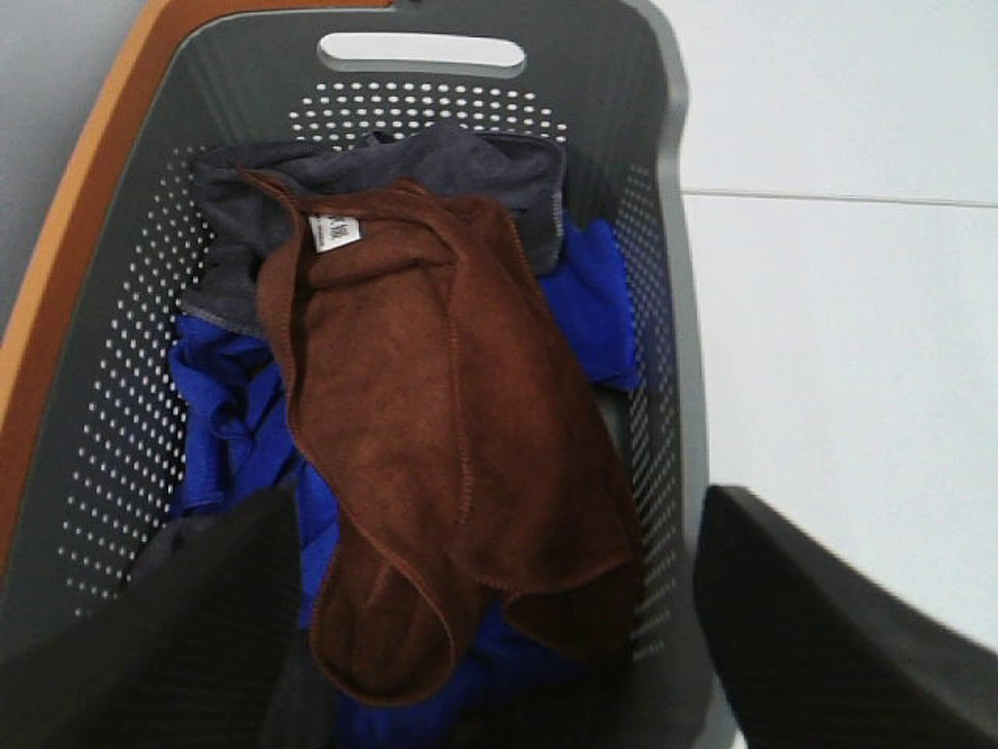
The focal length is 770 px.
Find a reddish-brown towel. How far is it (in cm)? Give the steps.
Location: (442, 406)
Endpoints: (297, 444), (592, 397)
Span in pixels = sqrt((592 - 297)**2 + (444 - 397)**2) = 299 px
Physical span ~ 14.6 cm
Distance = focal length * physical span / span in pixels = 770 * 14.6 / 299 = 37.6 cm
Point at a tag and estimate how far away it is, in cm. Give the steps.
Location: (334, 233)
Endpoints: (314, 234), (358, 223)
Span in pixels = sqrt((358 - 314)**2 + (234 - 223)**2) = 45 px
Physical span ~ 2.5 cm
Distance = focal length * physical span / span in pixels = 770 * 2.5 / 45 = 42.8 cm
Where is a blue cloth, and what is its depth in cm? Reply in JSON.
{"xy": [587, 295], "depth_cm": 44.1}
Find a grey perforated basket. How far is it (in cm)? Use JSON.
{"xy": [206, 77], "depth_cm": 42.0}
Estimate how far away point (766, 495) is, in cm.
46.6
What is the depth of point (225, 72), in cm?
43.0
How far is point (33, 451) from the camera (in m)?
0.30
